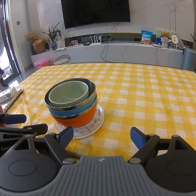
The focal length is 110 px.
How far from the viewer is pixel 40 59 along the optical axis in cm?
206.0

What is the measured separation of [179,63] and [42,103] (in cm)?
193.9

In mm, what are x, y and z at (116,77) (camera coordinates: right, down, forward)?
(88, -97, 525)

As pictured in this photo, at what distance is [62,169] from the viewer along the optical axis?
46mm

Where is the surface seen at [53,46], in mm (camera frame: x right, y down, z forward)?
(-935, -1080, 2057)

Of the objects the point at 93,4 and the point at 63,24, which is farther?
the point at 63,24

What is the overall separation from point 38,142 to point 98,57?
6.320 ft

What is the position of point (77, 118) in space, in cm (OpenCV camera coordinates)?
(-4.4, 4.3, 23.4)

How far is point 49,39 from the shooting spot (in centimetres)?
209.1

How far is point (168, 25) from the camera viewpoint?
1.315 metres

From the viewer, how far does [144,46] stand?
4.955 feet

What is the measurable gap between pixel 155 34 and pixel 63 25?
68.83 inches

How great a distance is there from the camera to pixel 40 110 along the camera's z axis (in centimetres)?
39.4

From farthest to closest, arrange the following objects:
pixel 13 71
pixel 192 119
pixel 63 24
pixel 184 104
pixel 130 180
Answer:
pixel 13 71 → pixel 63 24 → pixel 184 104 → pixel 192 119 → pixel 130 180

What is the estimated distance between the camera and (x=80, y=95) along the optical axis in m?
0.234

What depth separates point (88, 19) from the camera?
1.625 m

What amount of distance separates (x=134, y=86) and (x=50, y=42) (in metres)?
2.386

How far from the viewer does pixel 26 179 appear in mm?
35

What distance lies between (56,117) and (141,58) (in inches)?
69.05

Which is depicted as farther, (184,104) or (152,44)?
(152,44)

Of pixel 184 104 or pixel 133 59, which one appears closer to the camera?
pixel 184 104

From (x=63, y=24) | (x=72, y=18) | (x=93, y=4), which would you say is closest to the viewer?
(x=93, y=4)

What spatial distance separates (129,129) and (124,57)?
5.430 ft
